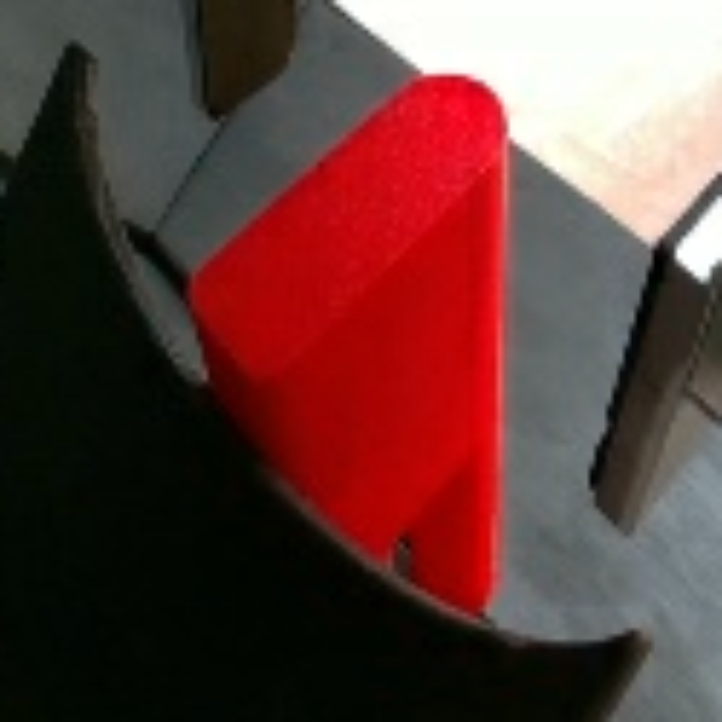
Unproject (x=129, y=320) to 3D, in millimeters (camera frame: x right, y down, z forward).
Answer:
(-35, -4, 137)

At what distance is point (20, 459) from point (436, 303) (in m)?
0.07

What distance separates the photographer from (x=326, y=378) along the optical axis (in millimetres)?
123

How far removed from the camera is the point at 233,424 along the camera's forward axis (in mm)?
126

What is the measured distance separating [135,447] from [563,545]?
257 millimetres

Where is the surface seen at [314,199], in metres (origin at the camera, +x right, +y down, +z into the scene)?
(-0.007, -0.018, 0.134)

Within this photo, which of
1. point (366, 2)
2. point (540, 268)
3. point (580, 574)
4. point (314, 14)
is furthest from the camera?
point (366, 2)

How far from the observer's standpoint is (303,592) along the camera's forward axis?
11.5 cm

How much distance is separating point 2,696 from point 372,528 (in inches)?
2.46

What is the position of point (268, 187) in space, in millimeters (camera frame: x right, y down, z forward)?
(-49, -69, 488)

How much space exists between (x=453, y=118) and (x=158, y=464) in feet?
0.19

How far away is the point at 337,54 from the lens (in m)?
0.56

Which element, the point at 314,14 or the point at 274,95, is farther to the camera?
the point at 314,14

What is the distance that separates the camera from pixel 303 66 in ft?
1.82

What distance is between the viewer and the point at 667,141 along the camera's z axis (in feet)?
1.89

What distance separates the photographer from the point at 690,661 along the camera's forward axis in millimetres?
331

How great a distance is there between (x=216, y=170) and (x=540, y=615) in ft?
0.86

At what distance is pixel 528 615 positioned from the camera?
341 millimetres

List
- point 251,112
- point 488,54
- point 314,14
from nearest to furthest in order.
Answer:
point 251,112 < point 314,14 < point 488,54

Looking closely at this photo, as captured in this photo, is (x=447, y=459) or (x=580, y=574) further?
(x=580, y=574)

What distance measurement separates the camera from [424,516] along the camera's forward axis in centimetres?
18.2

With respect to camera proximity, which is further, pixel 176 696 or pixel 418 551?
pixel 418 551

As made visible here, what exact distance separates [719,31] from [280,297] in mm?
525
